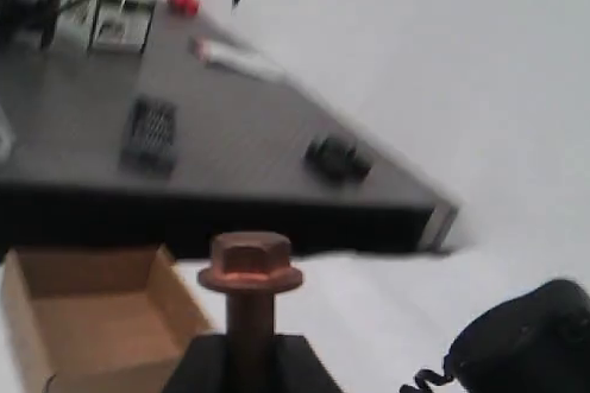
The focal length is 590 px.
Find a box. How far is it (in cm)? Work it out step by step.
Position in the image: (105, 323)
Edge pixels: (12, 344), (196, 302)
Size in pixels = sqrt((196 - 12)^2 + (344 - 302)^2) = 189 px
Physical size: about 15.3 cm
Depth = focal length * physical size / size in pixels = 590 * 15.3 / 189 = 47.8 cm
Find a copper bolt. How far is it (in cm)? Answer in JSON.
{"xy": [250, 267], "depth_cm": 10.7}
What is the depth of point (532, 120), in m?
0.876
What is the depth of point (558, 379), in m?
0.253
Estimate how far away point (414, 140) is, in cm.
105.8
